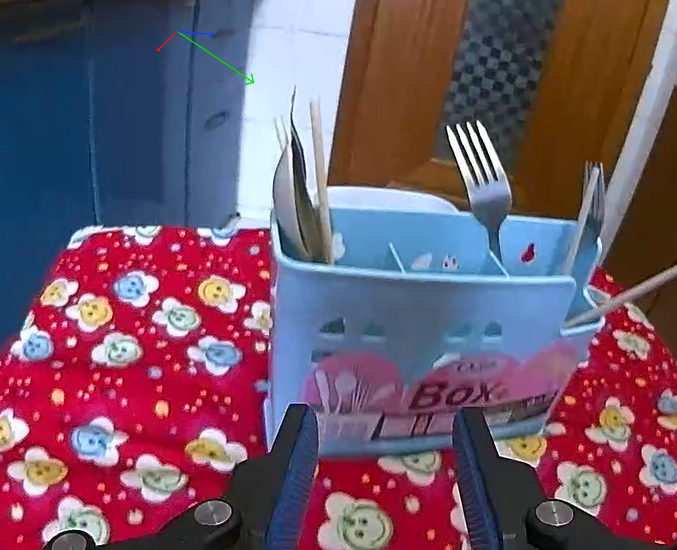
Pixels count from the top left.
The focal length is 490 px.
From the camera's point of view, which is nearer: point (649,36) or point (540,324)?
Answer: point (540,324)
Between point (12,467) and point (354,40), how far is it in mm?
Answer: 1308
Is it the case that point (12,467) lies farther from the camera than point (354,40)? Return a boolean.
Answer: False
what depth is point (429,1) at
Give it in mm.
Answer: 1176
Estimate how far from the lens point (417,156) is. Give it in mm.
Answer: 1431
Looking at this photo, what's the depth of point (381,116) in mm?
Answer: 1374
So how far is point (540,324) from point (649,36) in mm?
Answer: 1366
